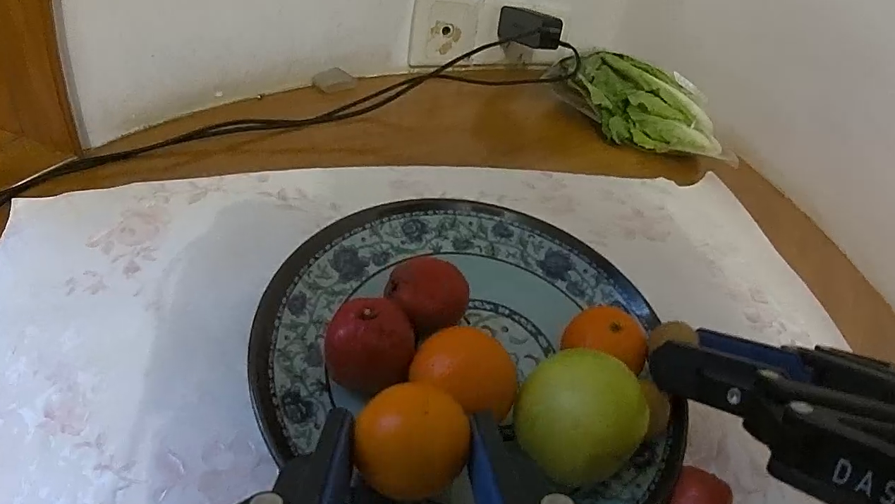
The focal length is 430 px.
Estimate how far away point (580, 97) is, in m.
0.381
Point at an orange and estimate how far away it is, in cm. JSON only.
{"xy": [410, 433], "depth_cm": 10.5}
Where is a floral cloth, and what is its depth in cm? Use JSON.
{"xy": [89, 404], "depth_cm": 13.5}
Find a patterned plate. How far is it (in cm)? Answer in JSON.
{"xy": [531, 277], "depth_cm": 20.5}
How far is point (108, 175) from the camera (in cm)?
24.8
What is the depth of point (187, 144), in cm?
28.2
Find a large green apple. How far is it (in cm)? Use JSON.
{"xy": [582, 404], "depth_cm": 11.5}
